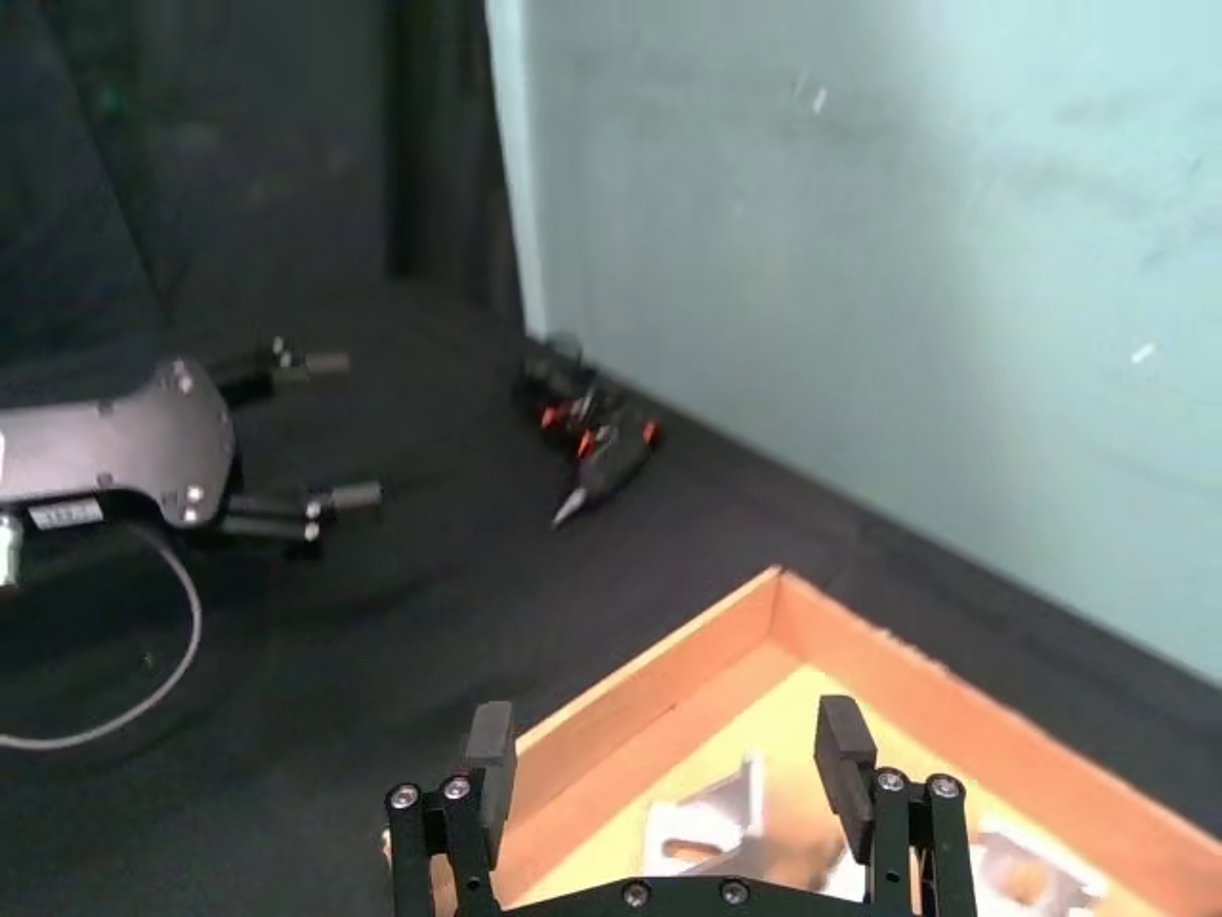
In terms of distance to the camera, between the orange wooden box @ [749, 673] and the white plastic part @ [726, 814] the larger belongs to the orange wooden box.
